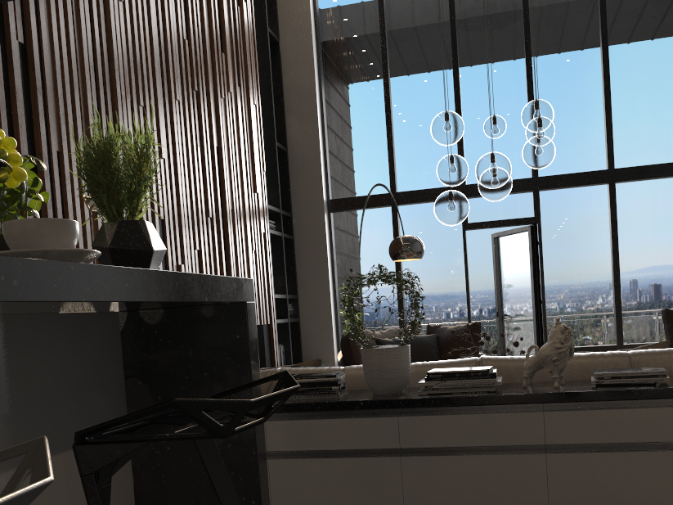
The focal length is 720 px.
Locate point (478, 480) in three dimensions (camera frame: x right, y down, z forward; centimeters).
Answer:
(57, 91, 278)

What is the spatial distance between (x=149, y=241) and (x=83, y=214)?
319 centimetres

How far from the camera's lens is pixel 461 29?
914 centimetres

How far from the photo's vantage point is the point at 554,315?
28.3ft

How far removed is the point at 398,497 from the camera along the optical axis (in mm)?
2845

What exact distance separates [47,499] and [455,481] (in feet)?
6.27

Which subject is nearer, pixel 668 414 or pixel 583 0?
pixel 668 414

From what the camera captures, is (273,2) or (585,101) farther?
(273,2)

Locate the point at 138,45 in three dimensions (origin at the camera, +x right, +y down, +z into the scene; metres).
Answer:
(-1.39, -1.44, 5.28)

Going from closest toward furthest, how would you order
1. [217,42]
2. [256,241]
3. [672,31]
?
[217,42]
[256,241]
[672,31]

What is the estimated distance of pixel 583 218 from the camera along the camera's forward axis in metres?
8.64

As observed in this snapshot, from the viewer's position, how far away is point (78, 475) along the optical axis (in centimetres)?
134

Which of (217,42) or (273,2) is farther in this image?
(273,2)

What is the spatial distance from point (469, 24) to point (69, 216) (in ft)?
20.9

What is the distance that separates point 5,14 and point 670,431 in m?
3.74

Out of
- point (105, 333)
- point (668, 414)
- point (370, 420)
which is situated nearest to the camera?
point (105, 333)

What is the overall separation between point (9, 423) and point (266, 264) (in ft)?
21.0

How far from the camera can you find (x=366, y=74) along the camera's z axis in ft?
30.8

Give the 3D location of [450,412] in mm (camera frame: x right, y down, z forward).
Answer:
(464, 646, 2838)

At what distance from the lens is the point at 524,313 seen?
8929 mm

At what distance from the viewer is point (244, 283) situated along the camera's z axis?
4.88ft

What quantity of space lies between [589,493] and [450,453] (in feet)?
1.82

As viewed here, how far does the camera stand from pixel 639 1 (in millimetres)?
8680
